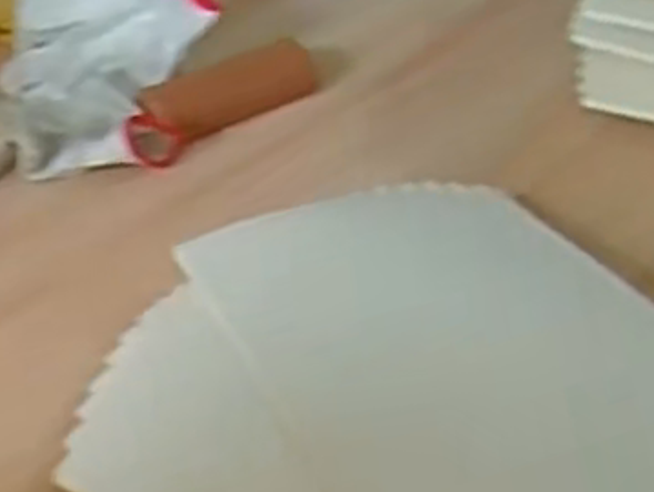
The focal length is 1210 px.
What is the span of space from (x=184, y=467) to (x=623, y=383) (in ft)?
0.82

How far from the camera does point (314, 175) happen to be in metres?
0.95

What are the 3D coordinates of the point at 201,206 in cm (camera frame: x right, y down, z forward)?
(-9.5, -3.0, 90.9)

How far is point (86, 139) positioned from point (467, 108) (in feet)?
1.03

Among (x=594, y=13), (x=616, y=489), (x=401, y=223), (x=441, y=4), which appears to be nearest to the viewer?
(x=616, y=489)

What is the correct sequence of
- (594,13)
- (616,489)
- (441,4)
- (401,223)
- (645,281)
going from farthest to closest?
(441,4) > (594,13) > (645,281) > (401,223) > (616,489)

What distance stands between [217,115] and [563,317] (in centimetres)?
38.1

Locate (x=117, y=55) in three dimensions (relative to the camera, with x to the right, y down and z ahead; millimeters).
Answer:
(-169, -154, 965)

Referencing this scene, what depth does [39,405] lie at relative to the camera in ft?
2.45

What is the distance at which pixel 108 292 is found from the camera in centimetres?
83.6

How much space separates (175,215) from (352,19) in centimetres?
30.9

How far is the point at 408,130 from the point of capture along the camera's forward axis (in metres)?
0.99

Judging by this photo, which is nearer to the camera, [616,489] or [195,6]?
[616,489]

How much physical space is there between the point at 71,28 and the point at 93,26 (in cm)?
1.9

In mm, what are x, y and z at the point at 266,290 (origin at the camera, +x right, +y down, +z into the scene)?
(-37, 27, 740)

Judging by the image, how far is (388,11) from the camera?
1115 millimetres

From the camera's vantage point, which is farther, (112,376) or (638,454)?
(112,376)

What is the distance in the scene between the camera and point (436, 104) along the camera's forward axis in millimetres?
1013

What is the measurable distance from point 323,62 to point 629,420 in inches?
18.95

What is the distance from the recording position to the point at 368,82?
3.383 feet

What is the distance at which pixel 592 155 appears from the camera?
942 mm

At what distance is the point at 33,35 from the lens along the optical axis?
3.207ft
